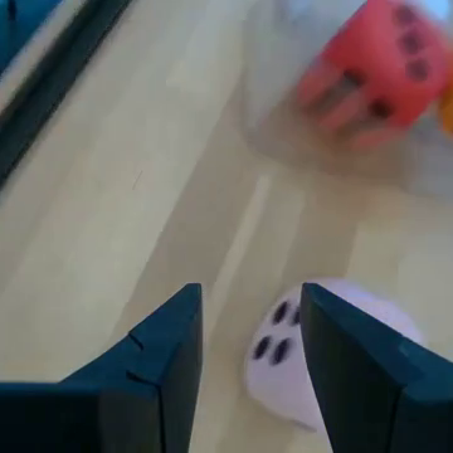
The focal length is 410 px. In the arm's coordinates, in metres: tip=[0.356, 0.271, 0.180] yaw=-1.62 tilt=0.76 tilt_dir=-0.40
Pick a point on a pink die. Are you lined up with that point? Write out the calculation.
Pink die: pixel (279, 379)
Spot straight below the gripper: (144, 349)
Gap right in the picture: about 0.071 m
Gap up in the picture: about -0.020 m
Picture right, in the arm's axes = (cos(yaw), sin(yaw)) = (cos(-1.62), sin(-1.62)) = (-0.049, -0.999)
Picture up, in the arm's axes = (-sin(yaw), cos(yaw)) = (0.999, -0.049)
Move = gap right * picture right + gap up * picture up = 0.071 * (-0.049, -0.999) + (-0.020) * (0.999, -0.049) = (-0.023, -0.070) m
Goal = tip + move = (0.356, 0.271) + (-0.023, -0.070) = (0.333, 0.201) m
Distance to move = sqrt((-0.023)^2 + (-0.070)^2) = 0.074 m
Lined up (within 0.02 m)? 0.074 >= 0.02, so no
